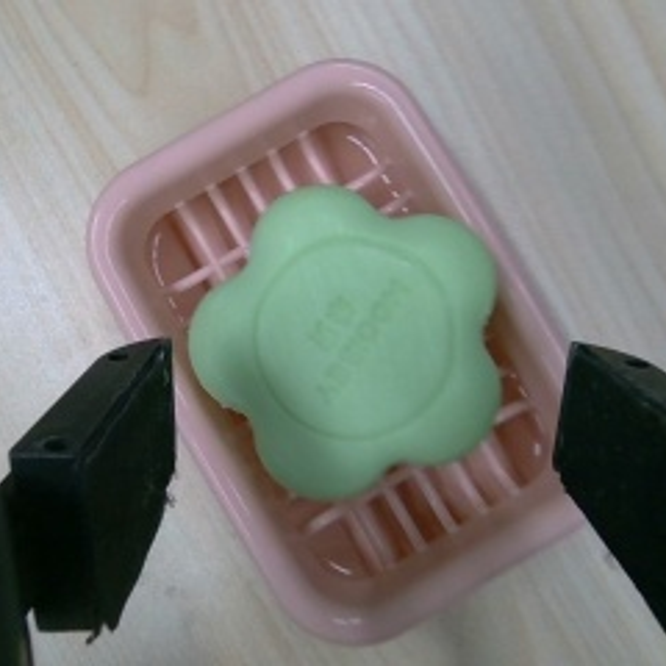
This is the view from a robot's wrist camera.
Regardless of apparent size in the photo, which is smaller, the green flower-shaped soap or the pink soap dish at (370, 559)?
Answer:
The green flower-shaped soap
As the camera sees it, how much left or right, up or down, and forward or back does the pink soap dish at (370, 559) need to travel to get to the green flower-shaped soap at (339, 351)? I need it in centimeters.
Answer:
0.9 cm left; 5.3 cm up; 3.2 cm back
